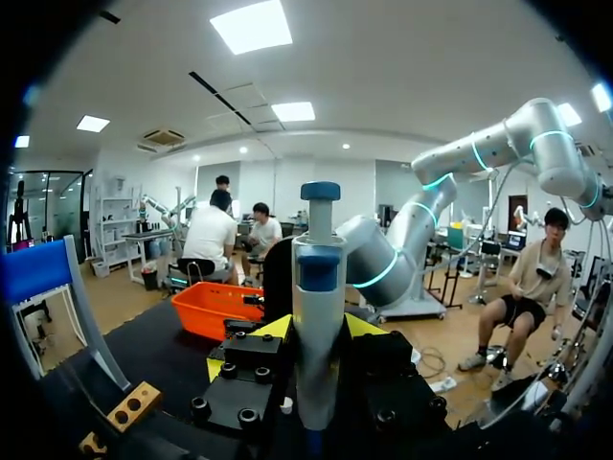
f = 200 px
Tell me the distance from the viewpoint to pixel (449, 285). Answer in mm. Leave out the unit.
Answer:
2703
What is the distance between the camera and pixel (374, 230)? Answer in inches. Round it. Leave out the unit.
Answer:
13
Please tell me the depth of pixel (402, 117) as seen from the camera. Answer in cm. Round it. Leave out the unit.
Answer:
263
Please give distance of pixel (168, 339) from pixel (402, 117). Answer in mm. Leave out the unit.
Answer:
3626
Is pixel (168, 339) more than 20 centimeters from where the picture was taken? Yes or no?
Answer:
Yes.
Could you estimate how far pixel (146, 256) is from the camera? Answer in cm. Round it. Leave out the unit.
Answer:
350
